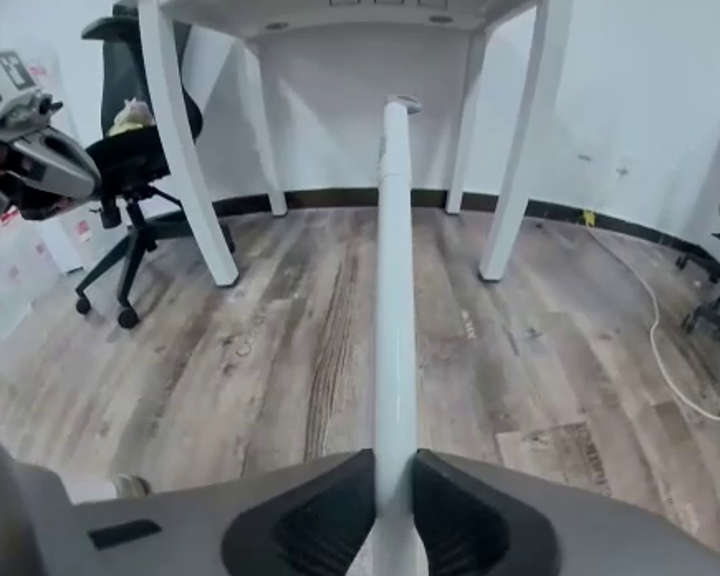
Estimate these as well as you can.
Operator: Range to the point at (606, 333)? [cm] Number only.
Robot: 44.1
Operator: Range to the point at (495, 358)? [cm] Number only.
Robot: 42.8
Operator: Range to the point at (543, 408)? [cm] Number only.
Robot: 32.9
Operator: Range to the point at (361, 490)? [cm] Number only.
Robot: 8.1
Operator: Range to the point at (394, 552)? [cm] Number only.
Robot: 7.9
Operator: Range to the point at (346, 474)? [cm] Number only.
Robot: 7.7
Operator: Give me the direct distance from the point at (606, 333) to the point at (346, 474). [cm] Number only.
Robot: 71.6
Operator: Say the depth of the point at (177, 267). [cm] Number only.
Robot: 81.7
